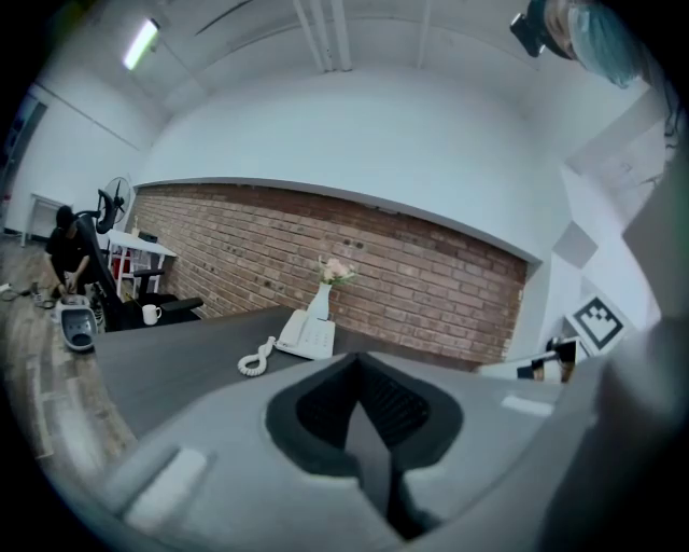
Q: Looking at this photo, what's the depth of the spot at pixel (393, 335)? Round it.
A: 86 cm.
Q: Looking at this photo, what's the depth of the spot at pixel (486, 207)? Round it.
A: 68 cm.
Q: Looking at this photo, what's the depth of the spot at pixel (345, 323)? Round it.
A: 90 cm.
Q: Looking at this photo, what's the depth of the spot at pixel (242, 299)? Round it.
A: 98 cm.
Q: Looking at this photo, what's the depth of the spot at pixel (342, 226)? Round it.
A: 94 cm.
